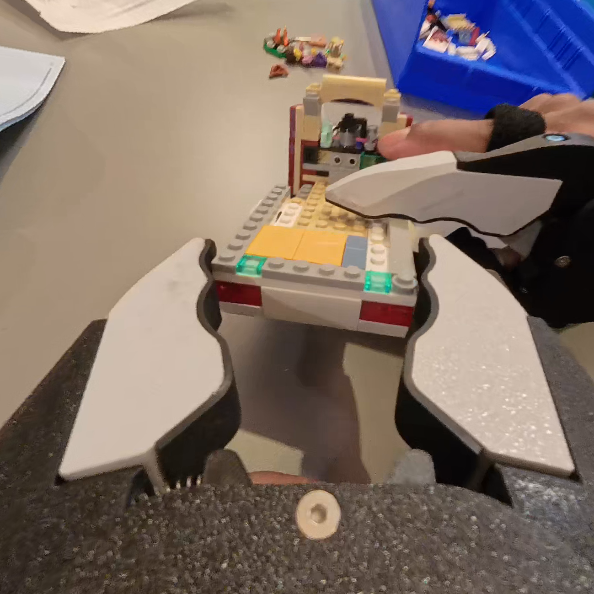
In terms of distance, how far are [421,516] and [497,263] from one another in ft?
0.483

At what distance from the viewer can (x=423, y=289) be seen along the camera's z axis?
0.323 ft

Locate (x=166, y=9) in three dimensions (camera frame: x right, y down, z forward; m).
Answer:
(-0.121, -0.272, 0.331)

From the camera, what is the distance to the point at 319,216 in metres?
0.156

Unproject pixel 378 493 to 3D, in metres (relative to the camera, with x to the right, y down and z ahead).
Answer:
(0.012, 0.027, 0.054)

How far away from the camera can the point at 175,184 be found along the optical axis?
0.238 m

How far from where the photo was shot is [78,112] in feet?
0.822

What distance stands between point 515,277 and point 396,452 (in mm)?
102

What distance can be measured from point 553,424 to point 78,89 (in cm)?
33.0

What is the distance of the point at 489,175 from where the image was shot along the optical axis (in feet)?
0.437

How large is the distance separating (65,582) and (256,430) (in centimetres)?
13.0

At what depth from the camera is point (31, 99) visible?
237 mm

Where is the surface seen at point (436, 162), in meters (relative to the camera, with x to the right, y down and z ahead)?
(0.056, -0.054, 0.138)

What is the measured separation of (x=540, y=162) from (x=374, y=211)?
0.064 metres

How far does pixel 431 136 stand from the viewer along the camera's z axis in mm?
151

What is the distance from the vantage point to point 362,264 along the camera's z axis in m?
0.118

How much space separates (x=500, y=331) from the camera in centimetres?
8.3
